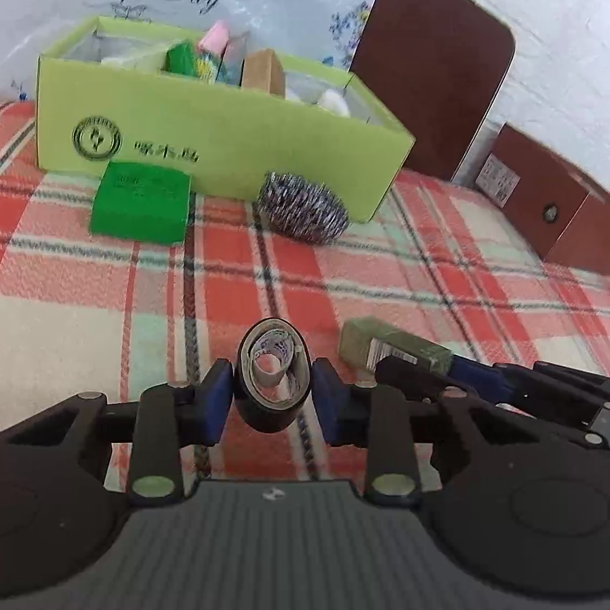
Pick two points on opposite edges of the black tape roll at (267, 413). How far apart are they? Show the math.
Physical size ≈ 4.2 cm
Edges: (272, 318), (272, 432)
Size in pixels = 432 - 318 = 114 px
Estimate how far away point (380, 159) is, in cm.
29.7
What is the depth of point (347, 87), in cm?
39.8
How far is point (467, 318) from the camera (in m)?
0.299
